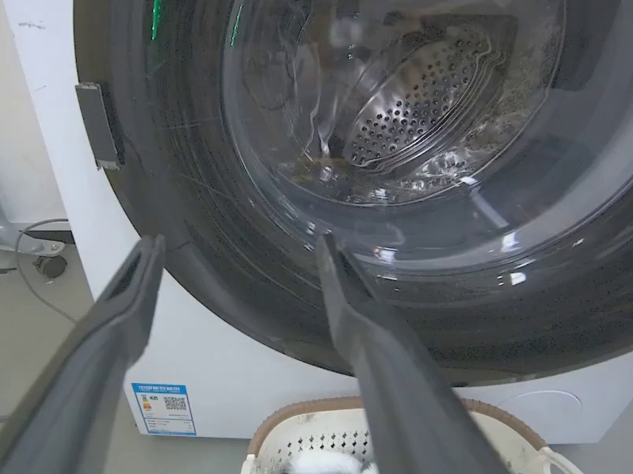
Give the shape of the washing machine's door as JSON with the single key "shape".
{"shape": "round"}
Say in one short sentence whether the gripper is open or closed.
The gripper is open.
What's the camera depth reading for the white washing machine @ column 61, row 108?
26.5 centimeters
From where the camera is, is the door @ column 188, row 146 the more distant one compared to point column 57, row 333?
no
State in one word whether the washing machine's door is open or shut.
Shut
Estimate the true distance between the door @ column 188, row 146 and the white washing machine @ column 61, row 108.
10.5 centimeters
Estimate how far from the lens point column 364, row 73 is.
31.8 centimeters
